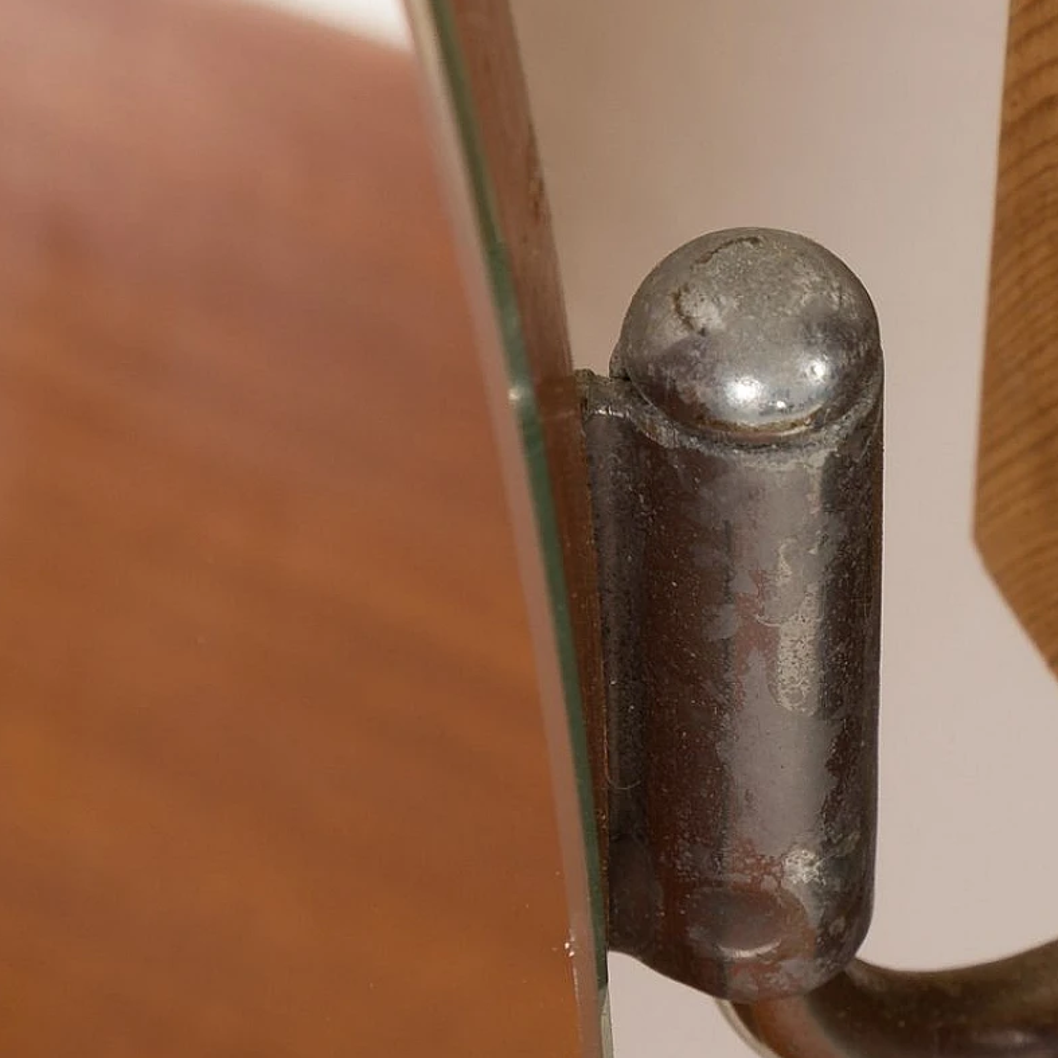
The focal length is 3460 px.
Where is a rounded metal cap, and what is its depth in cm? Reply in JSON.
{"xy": [750, 335], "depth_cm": 16.5}
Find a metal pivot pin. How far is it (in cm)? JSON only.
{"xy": [775, 684], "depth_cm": 17.2}
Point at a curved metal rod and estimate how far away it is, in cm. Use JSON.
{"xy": [936, 1025], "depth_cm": 21.3}
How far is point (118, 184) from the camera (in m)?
0.167
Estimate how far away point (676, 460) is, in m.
0.165
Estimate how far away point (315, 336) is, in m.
0.166
